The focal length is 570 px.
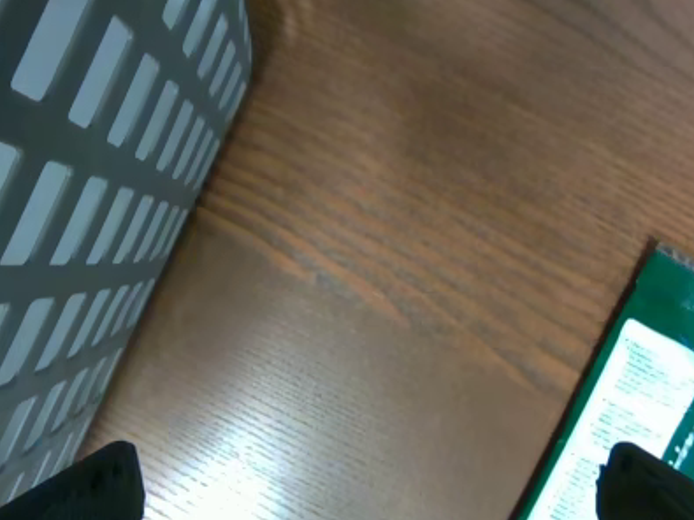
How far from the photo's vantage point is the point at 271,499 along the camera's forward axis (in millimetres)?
321

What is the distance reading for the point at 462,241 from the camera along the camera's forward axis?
1.059 ft

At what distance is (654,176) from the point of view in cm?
32.2

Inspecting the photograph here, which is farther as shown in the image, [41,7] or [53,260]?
[53,260]

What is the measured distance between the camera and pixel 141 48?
0.500 ft

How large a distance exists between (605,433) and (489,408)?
0.06 meters

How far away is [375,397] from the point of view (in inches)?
12.63

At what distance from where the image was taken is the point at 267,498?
0.32m

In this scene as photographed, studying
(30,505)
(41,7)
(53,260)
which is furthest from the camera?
(53,260)

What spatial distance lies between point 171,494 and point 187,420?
0.140 feet

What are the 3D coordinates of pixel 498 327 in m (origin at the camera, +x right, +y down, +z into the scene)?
(0.086, 0.038, 0.320)

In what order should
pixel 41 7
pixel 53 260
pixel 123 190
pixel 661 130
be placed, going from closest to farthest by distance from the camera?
1. pixel 41 7
2. pixel 53 260
3. pixel 123 190
4. pixel 661 130

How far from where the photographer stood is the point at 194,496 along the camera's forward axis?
0.32 meters

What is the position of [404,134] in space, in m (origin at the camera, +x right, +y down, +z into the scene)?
(0.033, -0.072, 0.326)

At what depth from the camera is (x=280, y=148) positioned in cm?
32.8

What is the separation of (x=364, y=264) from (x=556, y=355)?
121mm

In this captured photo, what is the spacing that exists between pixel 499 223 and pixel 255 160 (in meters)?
0.14

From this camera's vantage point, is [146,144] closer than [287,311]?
Yes

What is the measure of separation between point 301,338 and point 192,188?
0.338 feet

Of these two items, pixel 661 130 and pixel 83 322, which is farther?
pixel 661 130

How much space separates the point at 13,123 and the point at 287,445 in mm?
247

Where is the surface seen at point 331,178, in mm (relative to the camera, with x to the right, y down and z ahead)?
(-9, -46, 326)

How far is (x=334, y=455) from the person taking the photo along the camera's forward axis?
0.32m
